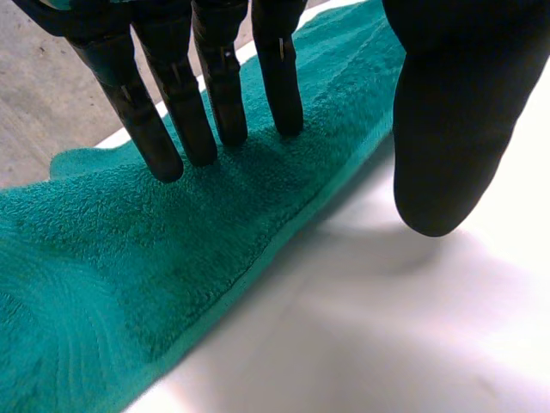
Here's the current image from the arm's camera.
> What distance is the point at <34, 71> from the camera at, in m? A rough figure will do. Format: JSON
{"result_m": 0.50}
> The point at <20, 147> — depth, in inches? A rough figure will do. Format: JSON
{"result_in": 19}
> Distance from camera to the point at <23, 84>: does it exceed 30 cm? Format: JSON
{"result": true}
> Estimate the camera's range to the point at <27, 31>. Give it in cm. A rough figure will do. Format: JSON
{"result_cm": 49}
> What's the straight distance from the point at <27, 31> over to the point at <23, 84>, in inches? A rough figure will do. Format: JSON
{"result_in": 3}
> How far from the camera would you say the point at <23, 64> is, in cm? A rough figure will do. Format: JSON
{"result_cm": 49}
